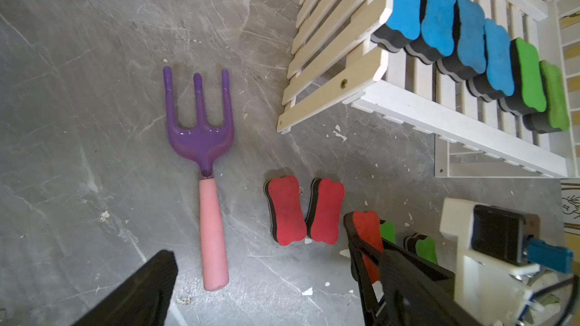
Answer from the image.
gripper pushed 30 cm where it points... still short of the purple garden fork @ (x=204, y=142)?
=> No
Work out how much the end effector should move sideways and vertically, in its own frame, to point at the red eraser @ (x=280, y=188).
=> To line the gripper up with the red eraser @ (x=280, y=188) in its own frame, it should move 0.3 in right and 2.9 in down.
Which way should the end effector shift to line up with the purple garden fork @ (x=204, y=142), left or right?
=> In this image, the purple garden fork @ (x=204, y=142) sits on the gripper's left.
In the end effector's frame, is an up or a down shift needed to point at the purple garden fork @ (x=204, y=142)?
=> For pointing at the purple garden fork @ (x=204, y=142), the required vertical shift in gripper coordinates is down.
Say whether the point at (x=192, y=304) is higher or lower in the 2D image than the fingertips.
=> In the 2D image, the point at (x=192, y=304) appears lower than the fingertips.
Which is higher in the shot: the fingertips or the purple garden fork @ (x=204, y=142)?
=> In the shot, the purple garden fork @ (x=204, y=142) appears higher than the fingertips.
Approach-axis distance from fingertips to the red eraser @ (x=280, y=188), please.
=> Along the gripper's pointing direction, the red eraser @ (x=280, y=188) lies ahead of the fingertips by 5.5 in.
